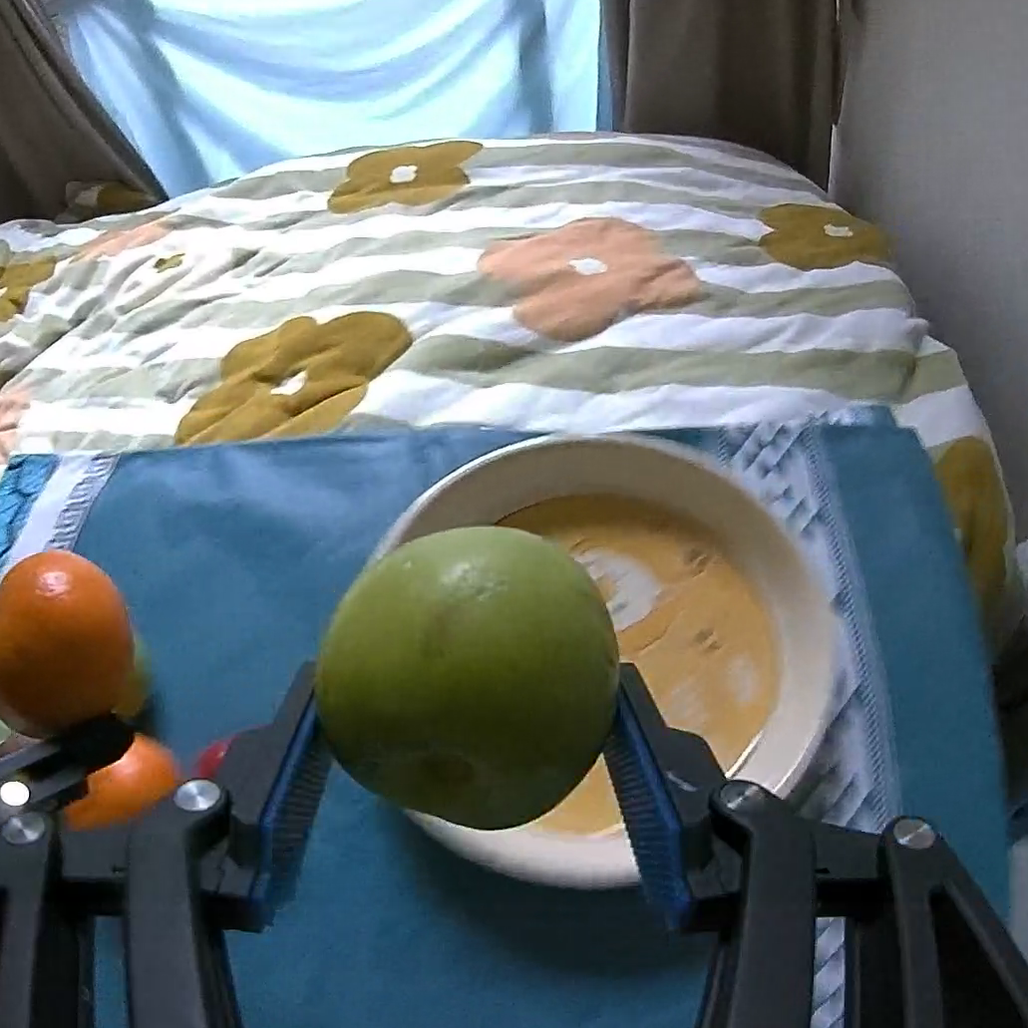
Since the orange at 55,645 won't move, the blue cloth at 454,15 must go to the left in the image to meet it.
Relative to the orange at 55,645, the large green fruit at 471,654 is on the right in the image.
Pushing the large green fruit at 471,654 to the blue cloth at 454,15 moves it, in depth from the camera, farther
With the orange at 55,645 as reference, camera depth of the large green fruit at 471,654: closer.
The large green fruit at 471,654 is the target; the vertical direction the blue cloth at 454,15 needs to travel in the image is down.
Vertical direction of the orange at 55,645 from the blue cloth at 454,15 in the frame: down
